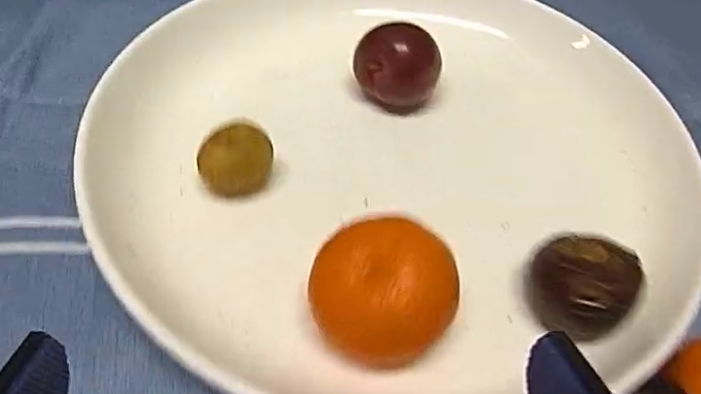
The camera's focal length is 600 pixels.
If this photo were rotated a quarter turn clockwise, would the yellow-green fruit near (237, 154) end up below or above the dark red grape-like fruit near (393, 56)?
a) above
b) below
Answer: a)
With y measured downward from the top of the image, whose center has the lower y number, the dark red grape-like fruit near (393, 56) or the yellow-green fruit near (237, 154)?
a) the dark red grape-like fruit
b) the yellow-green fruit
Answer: a)
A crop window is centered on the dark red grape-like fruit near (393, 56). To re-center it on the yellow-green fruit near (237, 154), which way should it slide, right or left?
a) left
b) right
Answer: a)
